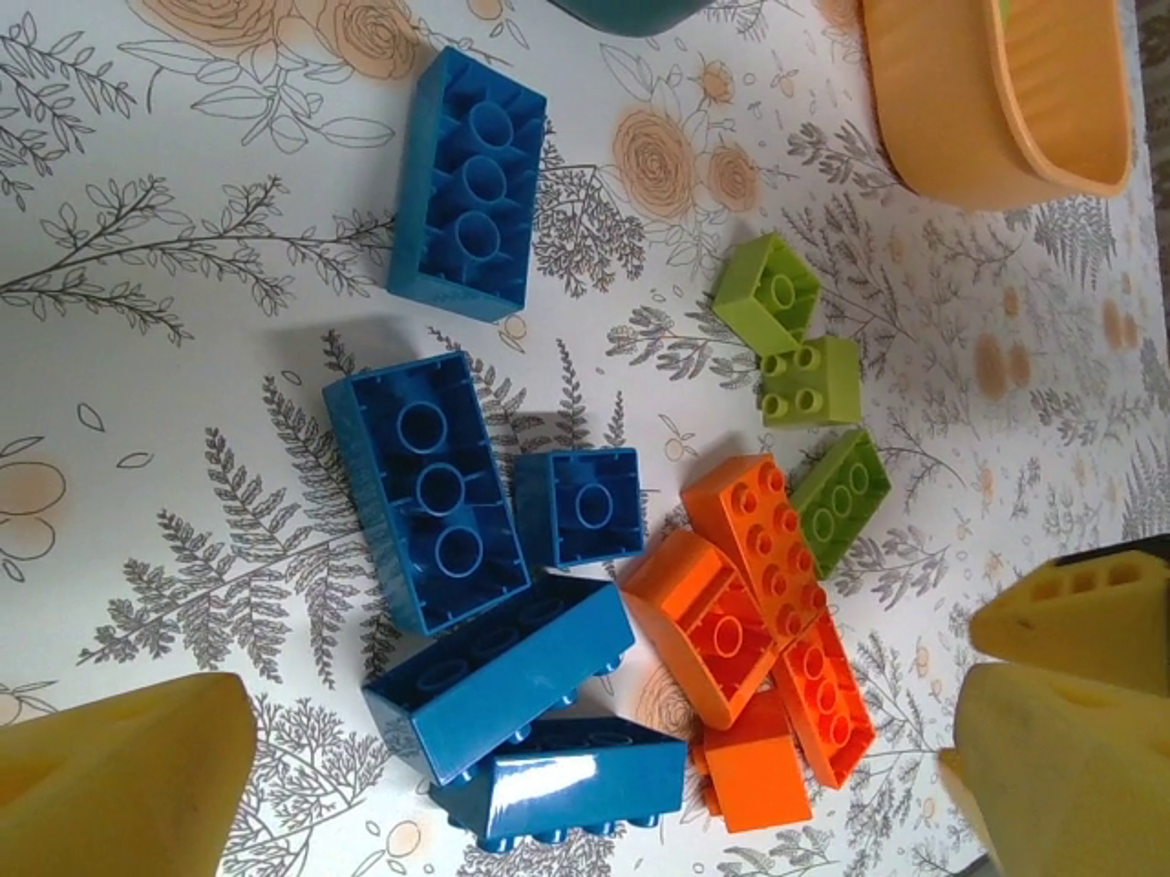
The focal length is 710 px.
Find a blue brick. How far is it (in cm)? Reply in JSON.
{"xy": [468, 695], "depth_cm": 16.4}
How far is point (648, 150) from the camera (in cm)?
25.7
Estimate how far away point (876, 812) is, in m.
0.308
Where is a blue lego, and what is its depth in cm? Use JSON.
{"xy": [478, 123], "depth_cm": 19.4}
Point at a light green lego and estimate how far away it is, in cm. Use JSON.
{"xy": [765, 296], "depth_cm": 26.0}
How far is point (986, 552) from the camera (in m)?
0.386
